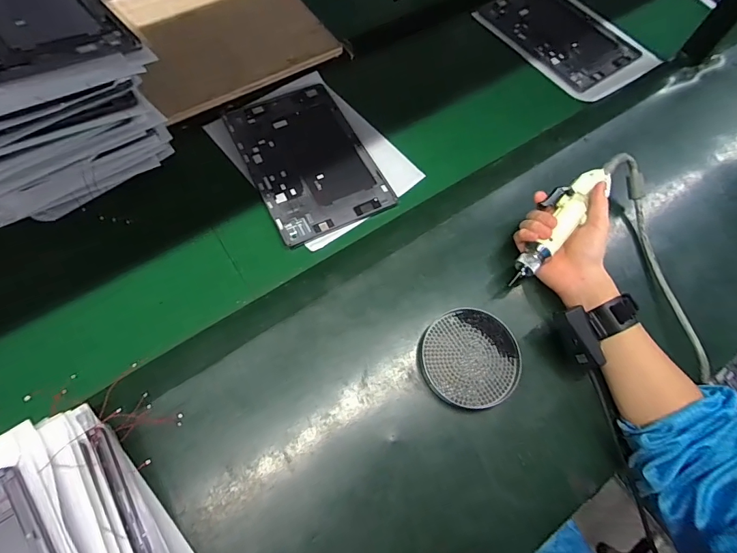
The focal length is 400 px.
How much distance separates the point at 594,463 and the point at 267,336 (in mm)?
390

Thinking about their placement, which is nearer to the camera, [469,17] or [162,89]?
[162,89]

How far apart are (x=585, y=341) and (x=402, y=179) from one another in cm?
30.8

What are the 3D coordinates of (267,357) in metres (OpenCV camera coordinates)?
(-0.115, 0.092, 0.460)

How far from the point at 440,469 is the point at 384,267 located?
9.53 inches

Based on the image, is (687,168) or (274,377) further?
(687,168)

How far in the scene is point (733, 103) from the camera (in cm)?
67.6

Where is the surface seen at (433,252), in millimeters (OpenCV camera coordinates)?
(87, -31, 535)

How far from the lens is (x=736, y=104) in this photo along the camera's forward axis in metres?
0.68

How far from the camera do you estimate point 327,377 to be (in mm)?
462

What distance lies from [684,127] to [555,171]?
258 mm

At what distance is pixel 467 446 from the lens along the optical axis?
445 mm

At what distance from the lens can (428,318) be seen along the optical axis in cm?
49.7

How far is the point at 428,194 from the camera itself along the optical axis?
56.4 cm

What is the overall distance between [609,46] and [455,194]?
44.6cm

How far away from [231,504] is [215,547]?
0.119 feet

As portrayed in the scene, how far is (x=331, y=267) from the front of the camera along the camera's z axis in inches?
20.42

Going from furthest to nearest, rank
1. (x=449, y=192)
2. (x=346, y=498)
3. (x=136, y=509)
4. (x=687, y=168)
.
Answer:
(x=687, y=168) → (x=449, y=192) → (x=346, y=498) → (x=136, y=509)

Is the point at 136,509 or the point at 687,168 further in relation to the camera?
the point at 687,168

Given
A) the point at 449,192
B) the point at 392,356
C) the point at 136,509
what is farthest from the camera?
the point at 449,192

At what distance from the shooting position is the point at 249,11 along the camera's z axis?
0.69 meters

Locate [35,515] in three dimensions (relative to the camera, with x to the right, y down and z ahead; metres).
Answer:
(-0.258, 0.185, 0.311)

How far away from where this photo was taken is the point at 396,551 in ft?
1.32
